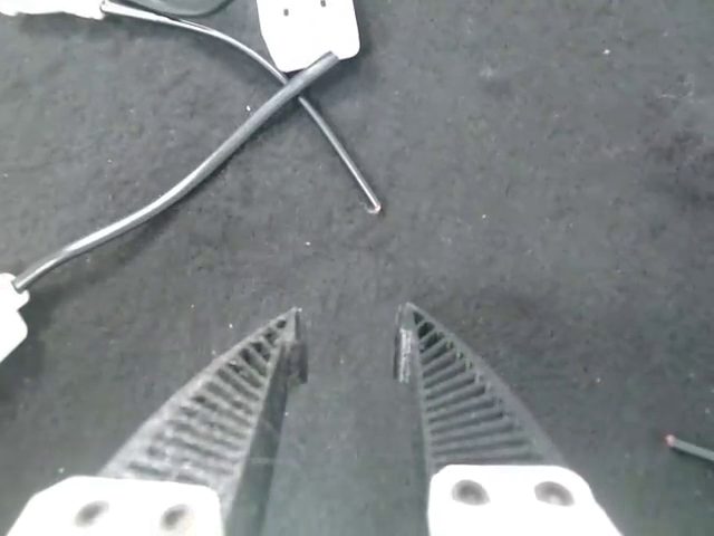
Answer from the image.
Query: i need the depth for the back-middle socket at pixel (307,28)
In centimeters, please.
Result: 16.3 cm
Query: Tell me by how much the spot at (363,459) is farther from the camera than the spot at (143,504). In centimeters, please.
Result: 8.6 cm
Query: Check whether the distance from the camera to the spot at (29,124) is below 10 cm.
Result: no
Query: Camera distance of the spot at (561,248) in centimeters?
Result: 16.2 cm
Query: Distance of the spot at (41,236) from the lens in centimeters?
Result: 18.0 cm
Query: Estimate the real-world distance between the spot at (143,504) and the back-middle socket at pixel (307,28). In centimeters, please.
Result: 14.3 cm
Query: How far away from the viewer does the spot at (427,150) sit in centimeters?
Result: 17.1 cm
